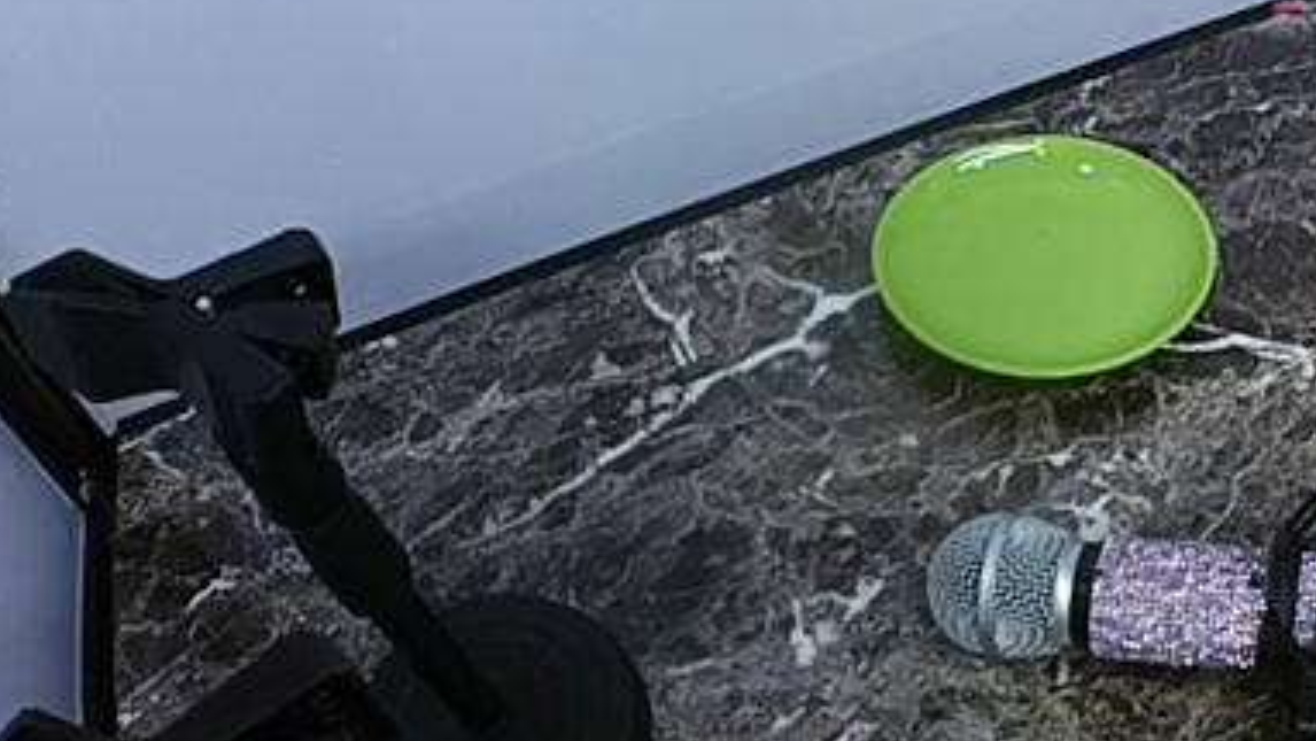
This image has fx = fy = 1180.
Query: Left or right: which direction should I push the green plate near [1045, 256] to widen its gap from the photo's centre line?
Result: Right.
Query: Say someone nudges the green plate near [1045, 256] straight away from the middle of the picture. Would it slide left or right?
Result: Right.
